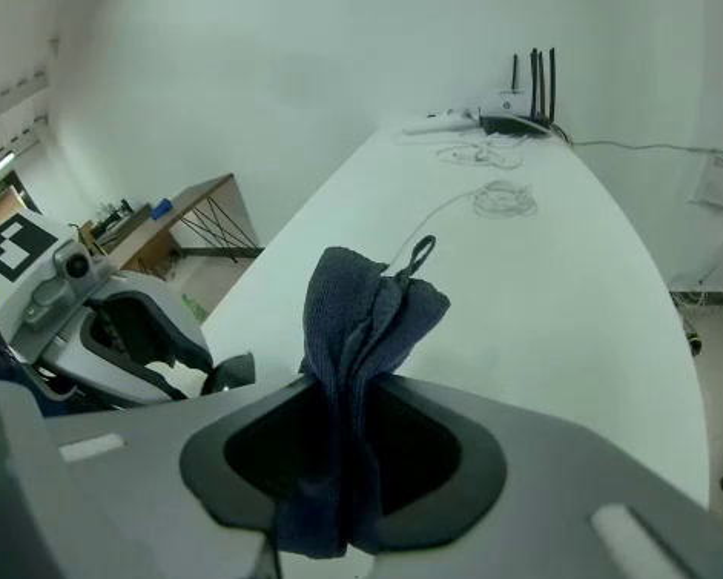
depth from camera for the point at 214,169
Looking through the camera, the point at 214,169 is about 1139mm away.

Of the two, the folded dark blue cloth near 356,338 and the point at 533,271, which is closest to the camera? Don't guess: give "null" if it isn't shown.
Of the folded dark blue cloth near 356,338 and the point at 533,271, the one in front from the camera's view is the folded dark blue cloth near 356,338.

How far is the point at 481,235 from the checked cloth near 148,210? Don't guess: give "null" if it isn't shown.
null

